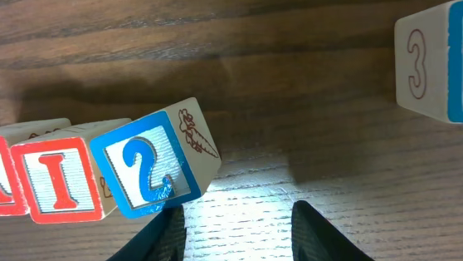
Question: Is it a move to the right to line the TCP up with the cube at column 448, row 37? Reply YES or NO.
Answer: YES

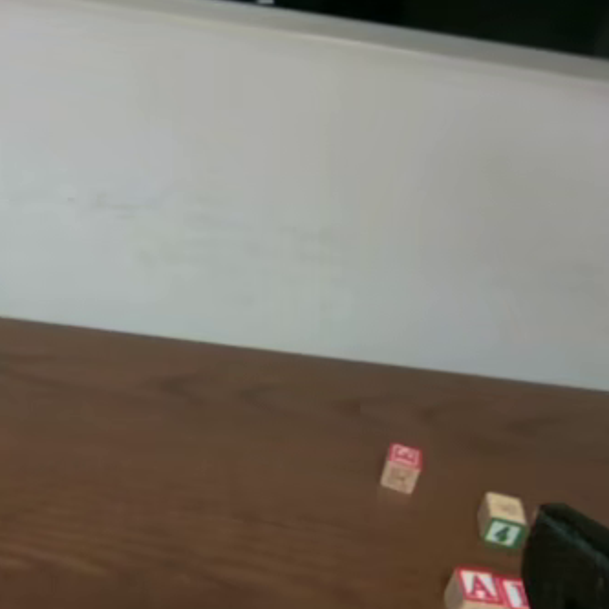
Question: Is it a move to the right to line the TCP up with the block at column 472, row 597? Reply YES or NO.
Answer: YES

